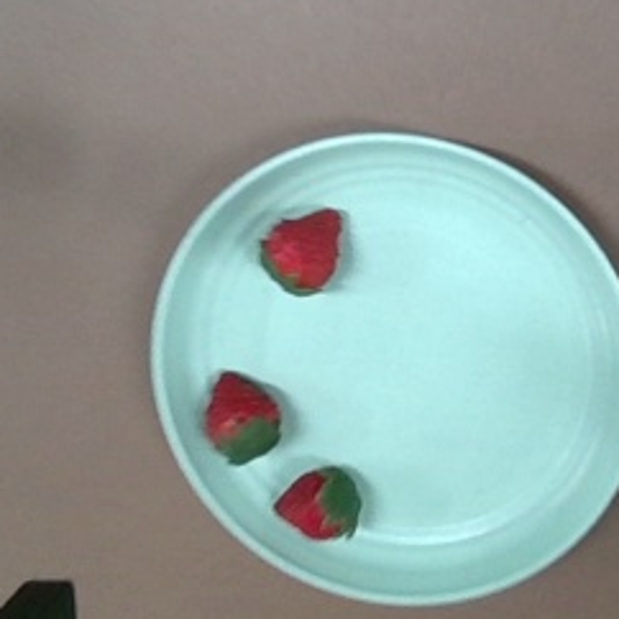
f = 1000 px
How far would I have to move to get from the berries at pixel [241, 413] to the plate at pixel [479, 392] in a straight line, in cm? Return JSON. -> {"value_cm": 9.9}
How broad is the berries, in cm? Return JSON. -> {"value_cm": 3.4}
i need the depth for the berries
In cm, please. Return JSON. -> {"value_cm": 41.2}
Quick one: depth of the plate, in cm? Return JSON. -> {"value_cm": 41.3}
